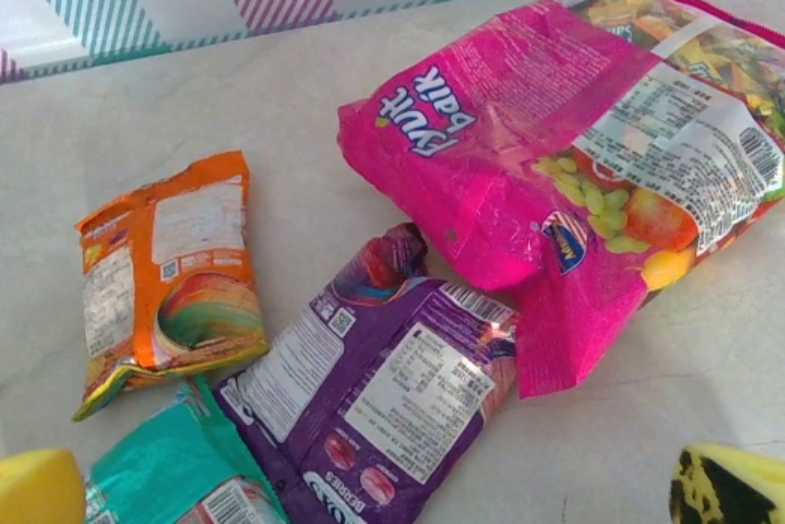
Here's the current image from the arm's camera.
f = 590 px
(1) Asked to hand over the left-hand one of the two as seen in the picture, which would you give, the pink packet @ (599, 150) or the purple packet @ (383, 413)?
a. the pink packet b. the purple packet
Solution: b
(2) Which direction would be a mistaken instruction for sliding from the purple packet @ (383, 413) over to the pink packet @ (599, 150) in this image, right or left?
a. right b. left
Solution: b
